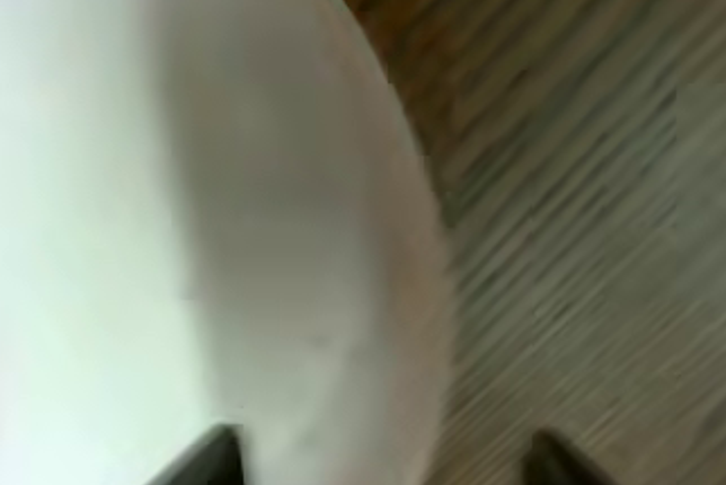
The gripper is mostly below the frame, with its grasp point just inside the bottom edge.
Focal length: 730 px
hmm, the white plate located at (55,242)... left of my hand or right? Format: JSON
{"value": "left"}
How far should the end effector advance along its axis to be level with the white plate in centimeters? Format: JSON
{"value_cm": 6.1}
